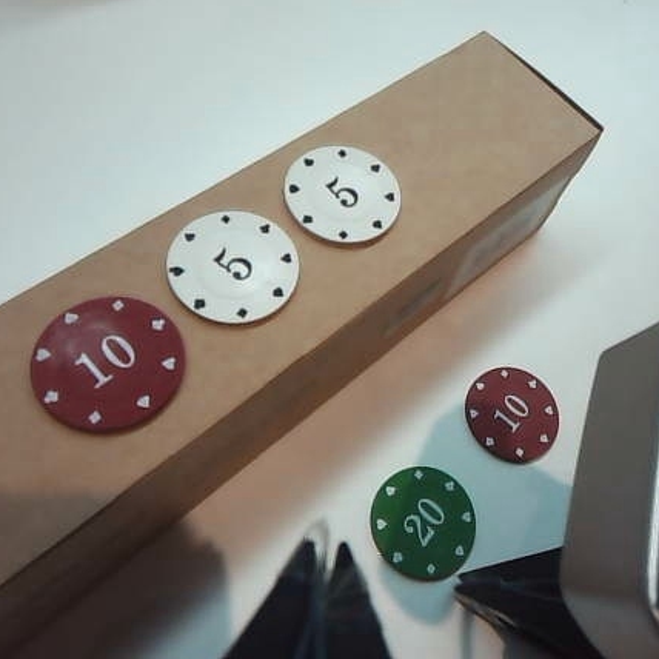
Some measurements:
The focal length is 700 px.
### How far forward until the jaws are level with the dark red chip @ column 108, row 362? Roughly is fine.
90 mm

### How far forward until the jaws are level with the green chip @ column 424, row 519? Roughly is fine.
117 mm

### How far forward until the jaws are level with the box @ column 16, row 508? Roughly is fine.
58 mm

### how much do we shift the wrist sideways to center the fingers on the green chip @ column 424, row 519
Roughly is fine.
20 mm to the right

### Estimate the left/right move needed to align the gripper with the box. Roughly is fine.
82 mm to the left

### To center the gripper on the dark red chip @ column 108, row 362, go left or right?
Left

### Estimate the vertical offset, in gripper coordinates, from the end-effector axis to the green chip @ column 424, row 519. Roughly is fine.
115 mm down

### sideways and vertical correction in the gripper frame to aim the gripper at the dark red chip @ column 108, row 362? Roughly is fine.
67 mm to the left and 29 mm down

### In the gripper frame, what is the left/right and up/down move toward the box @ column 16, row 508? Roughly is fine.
82 mm to the left and 49 mm down

